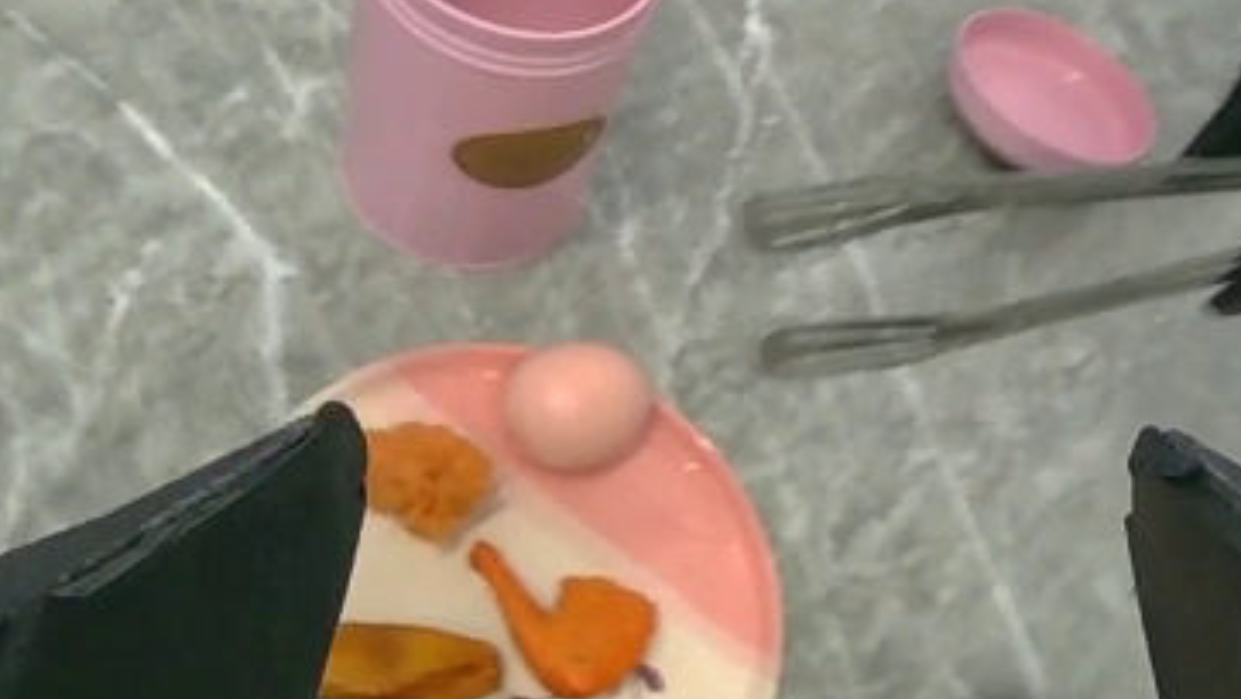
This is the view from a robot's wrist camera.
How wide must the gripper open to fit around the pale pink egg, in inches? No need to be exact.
2 inches
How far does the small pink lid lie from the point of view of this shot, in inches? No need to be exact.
28 inches
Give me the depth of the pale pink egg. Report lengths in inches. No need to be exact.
19 inches
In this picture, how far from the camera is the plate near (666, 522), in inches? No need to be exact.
21 inches
